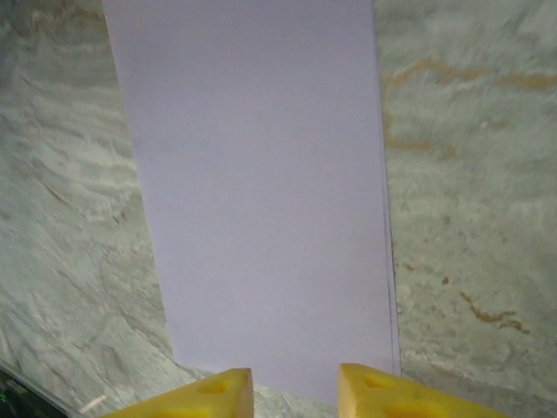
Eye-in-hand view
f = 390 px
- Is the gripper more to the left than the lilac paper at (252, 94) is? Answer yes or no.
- No.
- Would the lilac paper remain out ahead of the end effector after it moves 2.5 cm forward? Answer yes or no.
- Yes.
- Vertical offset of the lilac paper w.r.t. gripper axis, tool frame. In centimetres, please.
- Up 6.2 cm.
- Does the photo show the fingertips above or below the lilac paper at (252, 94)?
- Below.
